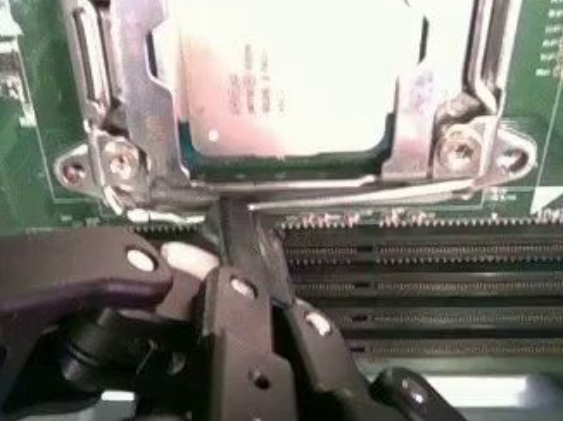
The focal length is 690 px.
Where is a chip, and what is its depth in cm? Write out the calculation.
Pixel: (292, 57)
Opposite edges: (181, 44), (420, 28)
Span in the image = sqrt((420 - 181)^2 + (44 - 28)^2) = 240 px
True span ≈ 4.4 cm
Depth = focal length * true span / span in the image = 690 * 4.4 / 240 = 12.7 cm
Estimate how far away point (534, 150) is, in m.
0.142
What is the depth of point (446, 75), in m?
0.130
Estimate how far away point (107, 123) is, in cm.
14.4
